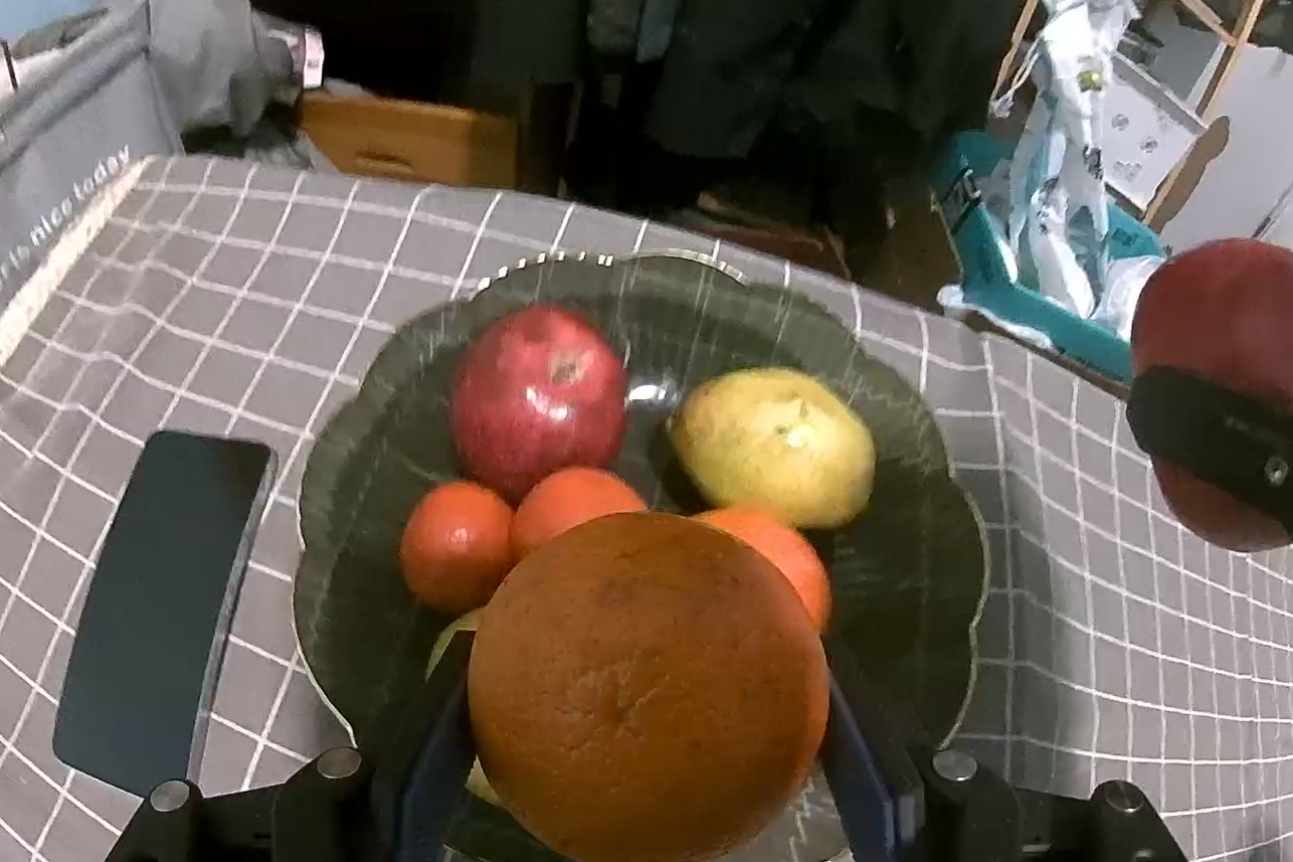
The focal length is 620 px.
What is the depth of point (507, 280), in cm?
24.0
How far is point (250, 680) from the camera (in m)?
0.193
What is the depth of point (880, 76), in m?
0.456
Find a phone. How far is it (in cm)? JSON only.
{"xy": [164, 590], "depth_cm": 19.3}
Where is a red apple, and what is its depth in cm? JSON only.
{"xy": [538, 395], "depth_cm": 20.6}
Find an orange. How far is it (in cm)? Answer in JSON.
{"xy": [644, 663], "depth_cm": 8.3}
